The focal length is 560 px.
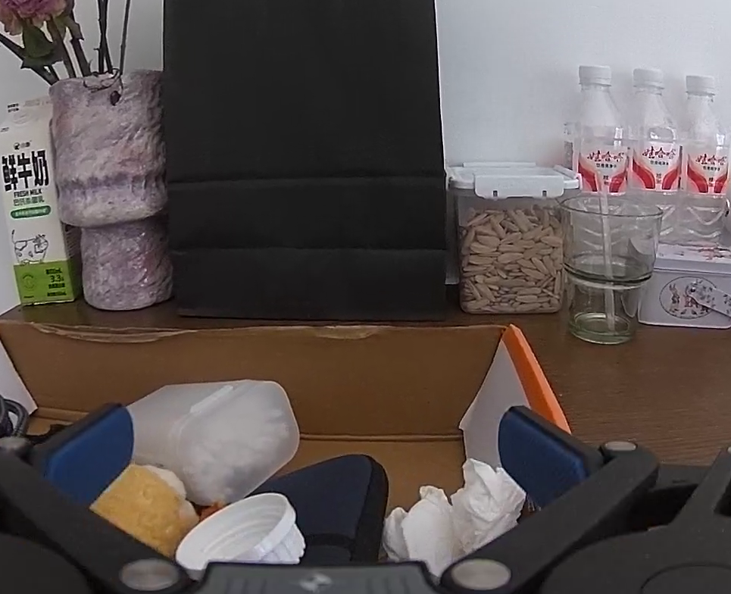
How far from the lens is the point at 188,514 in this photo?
193 mm

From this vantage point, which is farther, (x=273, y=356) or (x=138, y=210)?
(x=138, y=210)

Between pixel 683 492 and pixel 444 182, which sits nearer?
pixel 683 492

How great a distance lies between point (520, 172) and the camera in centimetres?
48.5

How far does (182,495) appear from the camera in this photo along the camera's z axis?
0.20m

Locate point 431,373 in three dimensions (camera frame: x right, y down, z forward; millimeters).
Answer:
(36, 41, 305)

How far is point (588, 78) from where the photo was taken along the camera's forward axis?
0.49 meters

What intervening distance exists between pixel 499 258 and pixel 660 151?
20.9 centimetres

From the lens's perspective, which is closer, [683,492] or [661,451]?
[683,492]

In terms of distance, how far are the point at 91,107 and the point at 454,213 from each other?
354 mm

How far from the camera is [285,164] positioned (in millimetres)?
479

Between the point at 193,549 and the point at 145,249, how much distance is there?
17.15 inches

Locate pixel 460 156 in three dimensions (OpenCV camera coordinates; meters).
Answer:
(0.100, -0.145, 0.568)

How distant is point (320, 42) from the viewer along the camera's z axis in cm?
44.6

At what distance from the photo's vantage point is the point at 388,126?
45.3 centimetres

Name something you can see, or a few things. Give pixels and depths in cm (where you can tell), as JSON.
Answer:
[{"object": "clear plastic container", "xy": [226, 434]}, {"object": "glass", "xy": [609, 260]}, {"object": "dark blue case", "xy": [340, 495], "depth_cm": 20.5}, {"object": "white ribbed cup", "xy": [249, 540], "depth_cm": 15.9}, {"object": "box", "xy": [242, 366]}]

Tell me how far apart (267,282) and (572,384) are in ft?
0.92

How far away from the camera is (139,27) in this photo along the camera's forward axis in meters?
0.55
